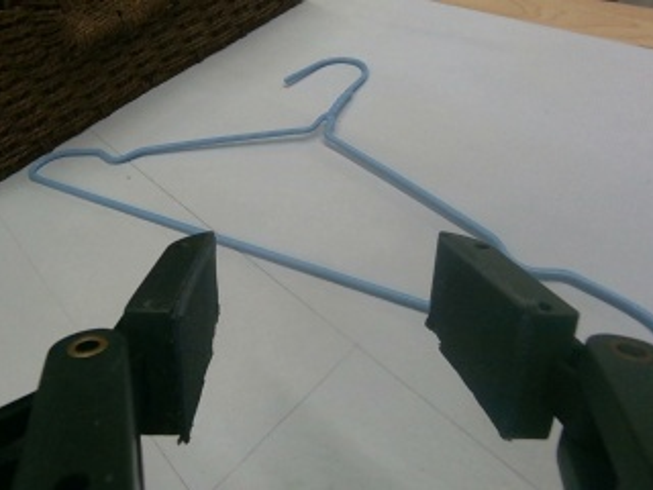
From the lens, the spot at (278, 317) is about 0.217 m away.
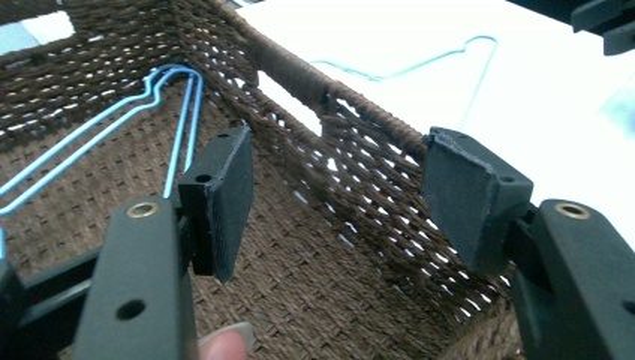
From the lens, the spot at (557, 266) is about 0.062 m away.
